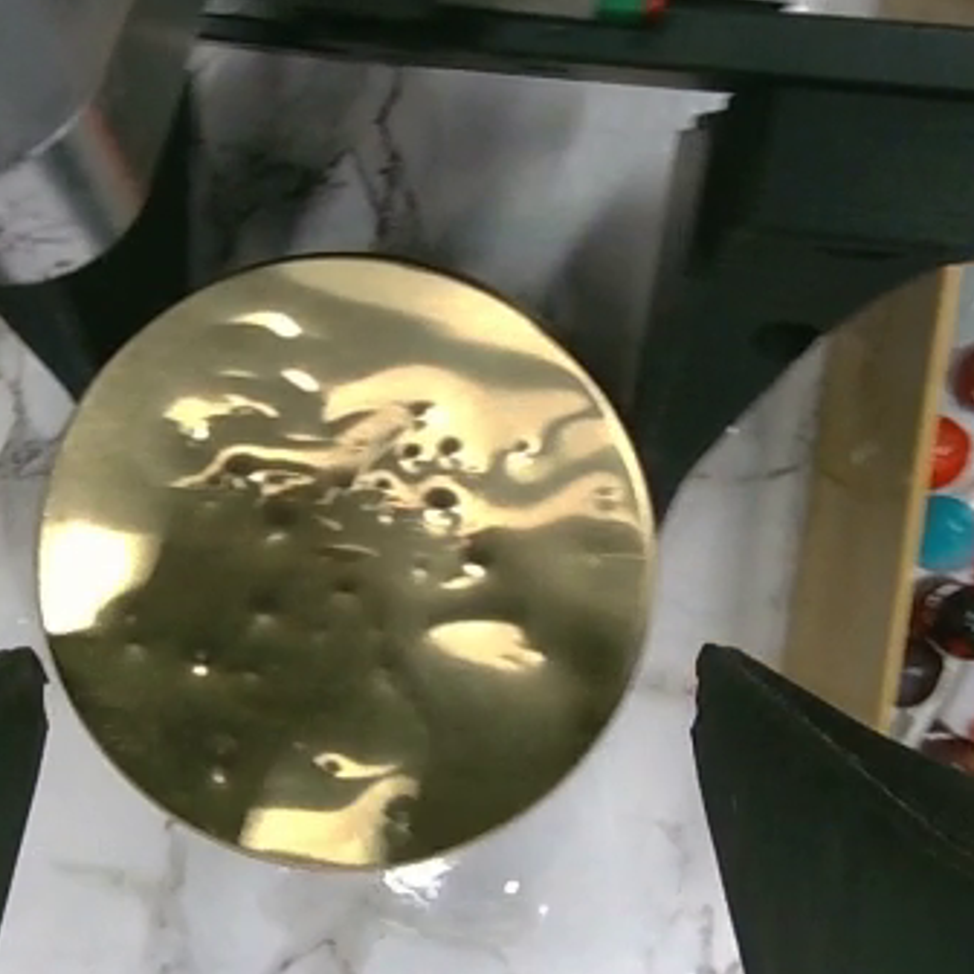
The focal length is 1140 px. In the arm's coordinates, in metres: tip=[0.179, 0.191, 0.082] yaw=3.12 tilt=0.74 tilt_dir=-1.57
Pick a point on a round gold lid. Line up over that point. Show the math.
Round gold lid: at (349, 523)
Going straight down, the gripper lands at: (364, 678)
Error right in the picture ≈ -0.001 m
Error up in the picture ≈ 0.020 m
Picture right, in the arm's axes = (cos(yaw), sin(yaw)) = (cos(3.12), sin(3.12)) = (-1.000, 0.022)
Picture up, in the arm's axes = (-sin(yaw), cos(yaw)) = (-0.022, -1.000)
Move = error right × picture right + error up × picture up = -0.001 × (-1.000, 0.022) + 0.020 × (-0.022, -1.000) = (0.001, -0.020) m
New position = tip + move = (0.179, 0.191) + (0.001, -0.020) = (0.180, 0.171) m
Distance to move = √(0.001² + (-0.020)²) = 0.02002 m
Lined up before moving (within 0.02 m)? 0.02002 ≥ 0.02, so no
